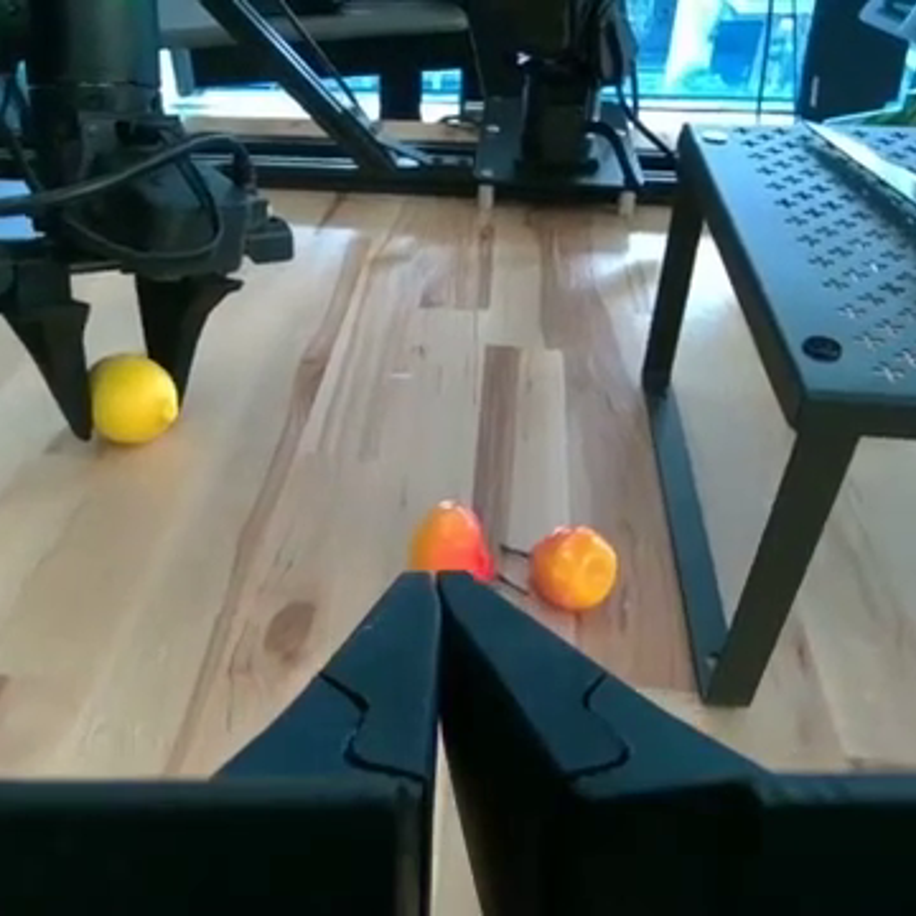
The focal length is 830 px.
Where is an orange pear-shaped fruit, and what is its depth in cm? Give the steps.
Position in the image: (449, 548)
Opposite edges: (414, 532), (487, 544)
Apparent span = √((487 − 414)² + (544 − 532)²) = 74 px
Physical span ≈ 2.9 cm
Depth = focal length × physical span ÷ apparent span = 830 × 2.9 ÷ 74 = 32.5 cm
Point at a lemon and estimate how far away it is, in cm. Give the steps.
Position in the image: (133, 408)
Opposite edges: (133, 354), (133, 444)
Apparent span = 444 − 354 = 90 px
Physical span ≈ 4.3 cm
Depth = focal length × physical span ÷ apparent span = 830 × 4.3 ÷ 90 = 39.7 cm
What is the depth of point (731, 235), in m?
0.282
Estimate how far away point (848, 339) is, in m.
0.223
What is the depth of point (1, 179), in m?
0.711
